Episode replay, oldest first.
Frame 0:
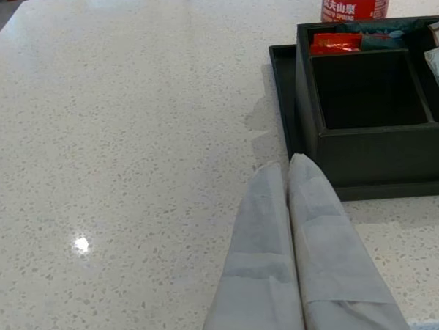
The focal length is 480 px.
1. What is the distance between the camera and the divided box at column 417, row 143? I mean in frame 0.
0.329 m
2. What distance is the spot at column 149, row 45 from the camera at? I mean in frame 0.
0.591 m
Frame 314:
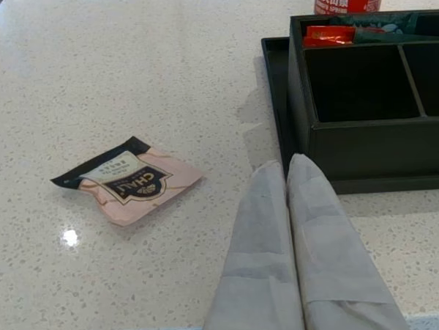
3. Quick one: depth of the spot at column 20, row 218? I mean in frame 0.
0.385 m
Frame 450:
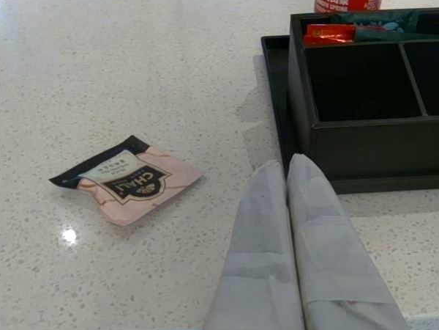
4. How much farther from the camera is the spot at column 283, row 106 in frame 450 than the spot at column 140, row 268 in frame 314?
0.110 m
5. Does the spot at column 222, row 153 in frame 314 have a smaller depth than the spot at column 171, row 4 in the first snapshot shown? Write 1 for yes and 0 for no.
1
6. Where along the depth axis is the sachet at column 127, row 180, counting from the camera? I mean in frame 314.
0.384 m
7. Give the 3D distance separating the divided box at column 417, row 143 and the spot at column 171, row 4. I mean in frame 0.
0.459 m
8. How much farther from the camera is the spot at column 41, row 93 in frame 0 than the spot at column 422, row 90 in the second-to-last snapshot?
0.147 m
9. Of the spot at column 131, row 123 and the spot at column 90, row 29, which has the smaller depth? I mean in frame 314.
The spot at column 131, row 123
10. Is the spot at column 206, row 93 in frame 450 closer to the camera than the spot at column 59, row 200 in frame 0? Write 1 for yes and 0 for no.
0
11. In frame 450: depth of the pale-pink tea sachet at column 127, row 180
0.381 m
